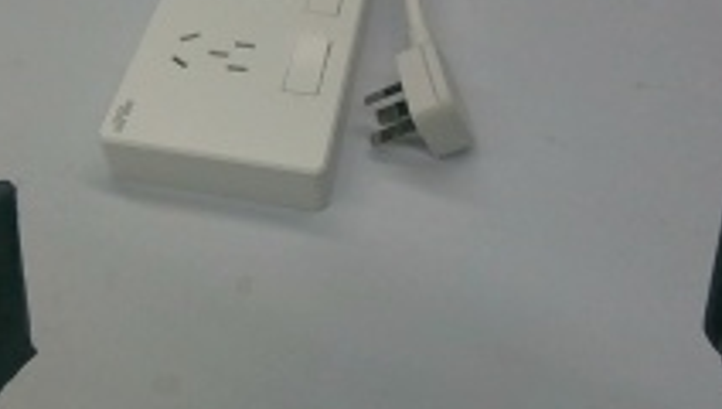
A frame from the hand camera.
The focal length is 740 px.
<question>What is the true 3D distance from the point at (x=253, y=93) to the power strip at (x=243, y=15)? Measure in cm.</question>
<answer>Roughly 4.3cm in a straight line.</answer>
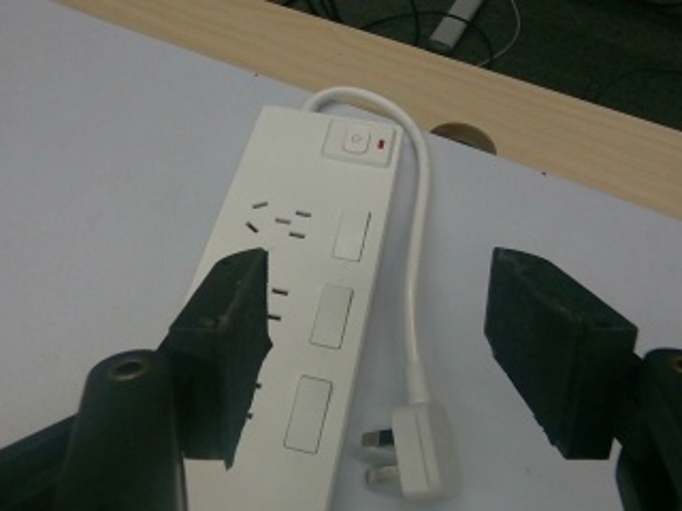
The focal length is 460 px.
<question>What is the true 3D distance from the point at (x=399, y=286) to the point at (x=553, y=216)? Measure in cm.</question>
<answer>Roughly 10.0cm in a straight line.</answer>
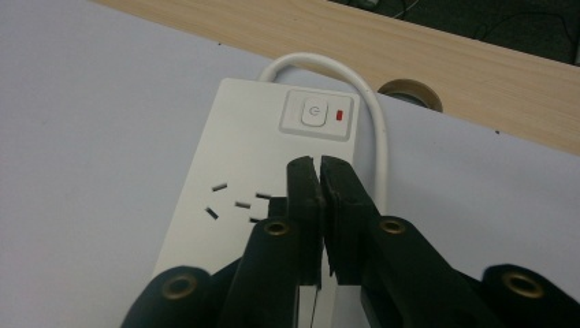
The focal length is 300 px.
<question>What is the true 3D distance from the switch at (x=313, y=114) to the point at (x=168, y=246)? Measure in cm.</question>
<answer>Roughly 10.0cm in a straight line.</answer>
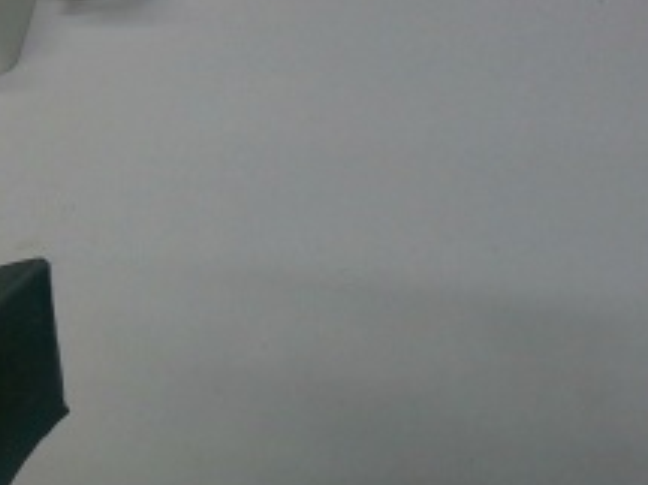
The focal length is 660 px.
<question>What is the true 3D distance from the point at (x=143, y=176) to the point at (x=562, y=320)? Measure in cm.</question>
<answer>Roughly 11.9cm in a straight line.</answer>
